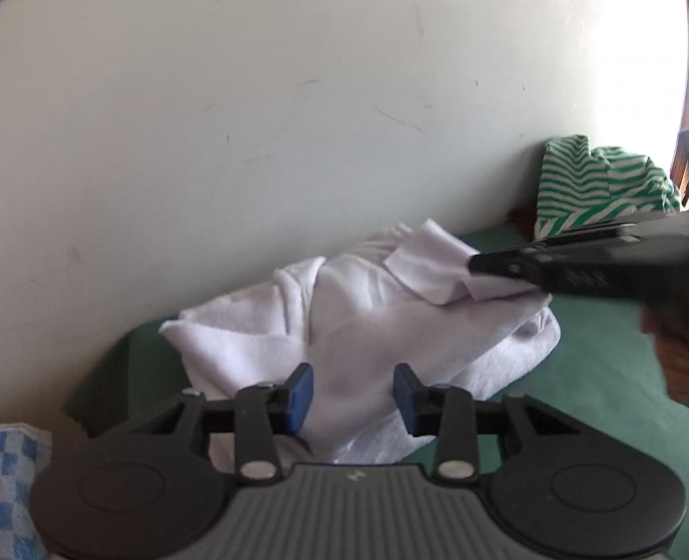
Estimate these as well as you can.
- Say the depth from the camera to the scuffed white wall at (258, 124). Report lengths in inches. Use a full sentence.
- The scuffed white wall at (258, 124) appears at a camera distance of 8.3 inches.
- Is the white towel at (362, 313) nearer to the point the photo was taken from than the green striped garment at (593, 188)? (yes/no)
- Yes
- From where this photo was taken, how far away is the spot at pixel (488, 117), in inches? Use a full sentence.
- The depth of the spot at pixel (488, 117) is 11.8 inches.
